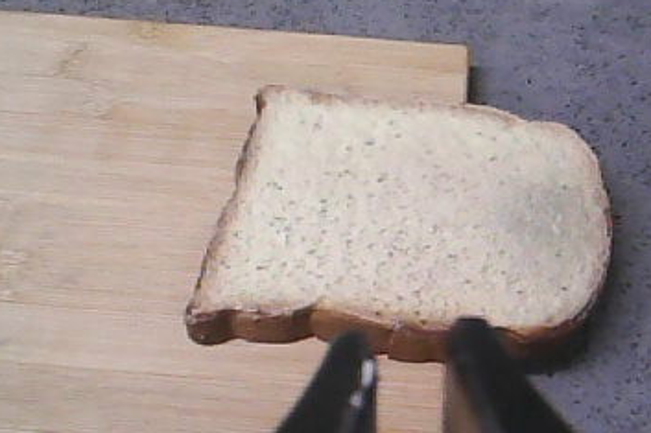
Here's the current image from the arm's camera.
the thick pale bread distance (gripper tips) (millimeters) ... 206
